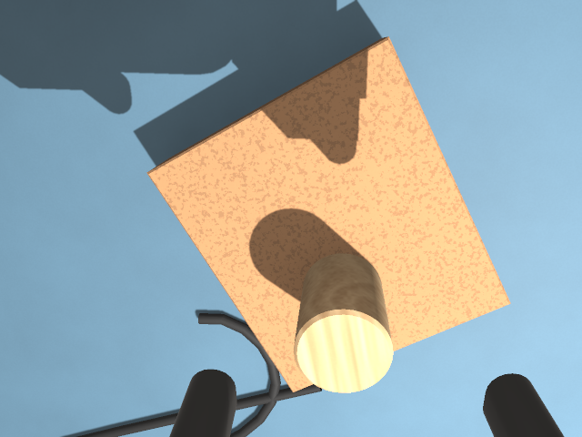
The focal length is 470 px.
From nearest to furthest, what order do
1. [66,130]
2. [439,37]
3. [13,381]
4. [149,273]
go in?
[439,37], [66,130], [149,273], [13,381]

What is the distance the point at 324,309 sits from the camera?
0.152 m

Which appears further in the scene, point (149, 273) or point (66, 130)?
point (149, 273)

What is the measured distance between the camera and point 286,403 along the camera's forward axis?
25.3 cm

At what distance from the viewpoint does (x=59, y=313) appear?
9.70 inches

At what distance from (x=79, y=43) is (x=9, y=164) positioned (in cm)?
6.6

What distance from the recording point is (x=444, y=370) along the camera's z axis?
237mm

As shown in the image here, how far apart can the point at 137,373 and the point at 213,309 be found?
60mm

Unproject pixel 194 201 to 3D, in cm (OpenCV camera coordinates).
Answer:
(-3.8, -0.7, 18.9)

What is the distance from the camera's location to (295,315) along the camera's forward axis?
202 millimetres

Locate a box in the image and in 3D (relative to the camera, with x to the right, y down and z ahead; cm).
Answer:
[331, 198], at (1.6, -0.8, 18.3)

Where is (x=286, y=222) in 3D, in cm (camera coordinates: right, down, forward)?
(-0.1, 0.2, 18.8)

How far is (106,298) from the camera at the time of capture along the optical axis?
24.1 cm

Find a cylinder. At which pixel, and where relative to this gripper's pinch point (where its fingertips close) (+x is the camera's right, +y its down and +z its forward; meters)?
(343,325), offset (0.001, -0.006, 0.044)

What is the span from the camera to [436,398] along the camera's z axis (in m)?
0.243

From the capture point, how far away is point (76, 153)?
0.216m

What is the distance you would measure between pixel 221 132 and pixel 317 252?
0.199 ft

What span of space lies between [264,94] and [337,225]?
0.209 ft

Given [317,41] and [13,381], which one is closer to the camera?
[317,41]
